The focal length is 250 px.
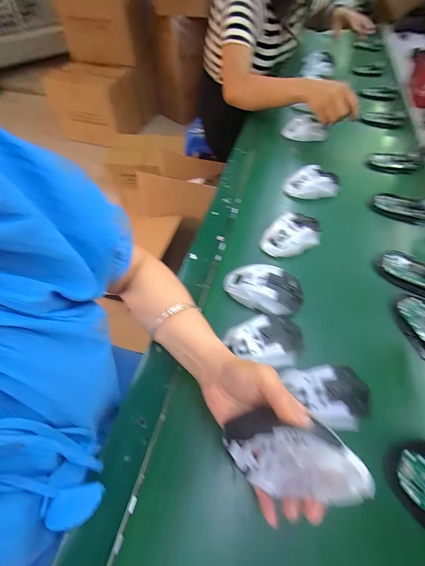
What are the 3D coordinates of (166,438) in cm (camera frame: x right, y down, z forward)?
(-7.3, 24.9, 40.1)

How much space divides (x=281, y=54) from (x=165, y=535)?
122.9 cm

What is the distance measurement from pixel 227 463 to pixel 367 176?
2.016 ft

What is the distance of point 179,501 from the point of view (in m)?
0.362

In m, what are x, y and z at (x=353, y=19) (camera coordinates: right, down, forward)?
(0.404, -0.758, 0.721)

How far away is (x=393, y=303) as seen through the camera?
1.246 feet

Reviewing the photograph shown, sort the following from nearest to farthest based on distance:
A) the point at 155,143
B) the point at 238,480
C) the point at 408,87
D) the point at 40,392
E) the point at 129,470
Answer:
the point at 40,392
the point at 129,470
the point at 238,480
the point at 408,87
the point at 155,143

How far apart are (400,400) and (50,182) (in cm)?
49.8

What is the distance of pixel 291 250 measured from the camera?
0.418 metres

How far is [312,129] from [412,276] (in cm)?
41.5

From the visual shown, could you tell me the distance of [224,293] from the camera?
38.9 centimetres

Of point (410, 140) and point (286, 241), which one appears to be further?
point (410, 140)

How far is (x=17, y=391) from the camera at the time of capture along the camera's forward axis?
18.0 cm

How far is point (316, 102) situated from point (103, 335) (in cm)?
64.0

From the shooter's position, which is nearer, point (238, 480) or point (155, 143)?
point (238, 480)

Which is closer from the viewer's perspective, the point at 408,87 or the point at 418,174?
the point at 418,174

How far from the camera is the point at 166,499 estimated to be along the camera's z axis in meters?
0.361

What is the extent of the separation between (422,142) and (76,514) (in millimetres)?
932

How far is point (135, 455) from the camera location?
27.4cm

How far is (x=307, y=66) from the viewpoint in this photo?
867mm

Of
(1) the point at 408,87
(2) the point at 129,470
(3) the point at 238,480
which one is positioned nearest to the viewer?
(2) the point at 129,470

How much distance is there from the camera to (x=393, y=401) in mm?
367

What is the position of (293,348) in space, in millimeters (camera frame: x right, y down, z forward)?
(104, 84, 323)
